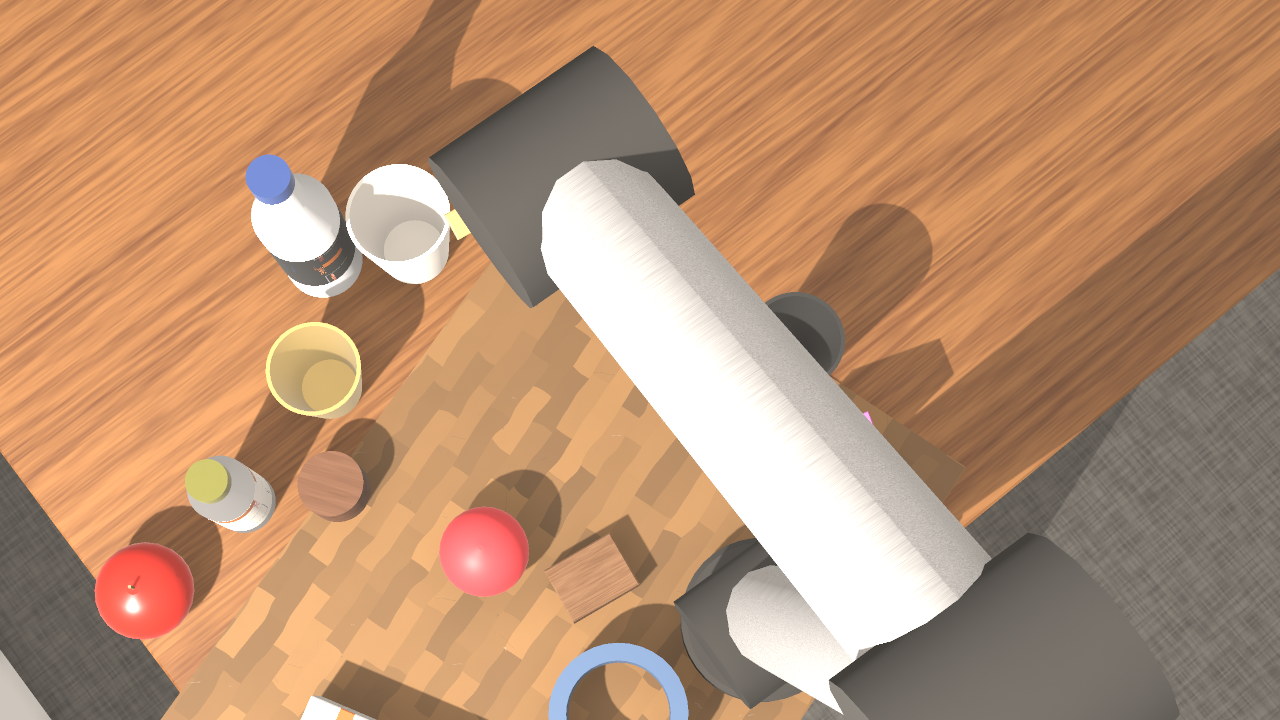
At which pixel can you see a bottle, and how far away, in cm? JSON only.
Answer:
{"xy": [230, 494], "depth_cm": 132.6}

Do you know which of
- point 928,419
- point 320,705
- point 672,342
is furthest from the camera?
point 928,419

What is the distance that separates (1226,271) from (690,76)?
0.451 meters

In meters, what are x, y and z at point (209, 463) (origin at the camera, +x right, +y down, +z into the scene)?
(-0.301, 0.072, 1.310)

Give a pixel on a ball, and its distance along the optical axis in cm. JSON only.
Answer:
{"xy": [484, 551], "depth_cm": 136.5}

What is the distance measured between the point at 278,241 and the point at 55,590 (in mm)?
990

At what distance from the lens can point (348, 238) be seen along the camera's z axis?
1404mm

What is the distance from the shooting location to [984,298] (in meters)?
1.472

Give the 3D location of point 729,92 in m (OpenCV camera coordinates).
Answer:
(0.072, -0.214, 1.504)

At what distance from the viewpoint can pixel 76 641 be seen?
2.141 m

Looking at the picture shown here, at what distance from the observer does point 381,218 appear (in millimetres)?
1446

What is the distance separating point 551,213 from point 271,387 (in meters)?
0.540

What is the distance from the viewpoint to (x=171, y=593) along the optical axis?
137.0 centimetres

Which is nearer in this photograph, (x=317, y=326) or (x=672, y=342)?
(x=672, y=342)

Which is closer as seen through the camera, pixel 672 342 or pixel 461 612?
pixel 672 342

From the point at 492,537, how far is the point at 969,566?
0.674 meters

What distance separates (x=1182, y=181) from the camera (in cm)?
149.0

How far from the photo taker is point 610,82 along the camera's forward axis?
909mm

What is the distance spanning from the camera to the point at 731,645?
127.8 centimetres
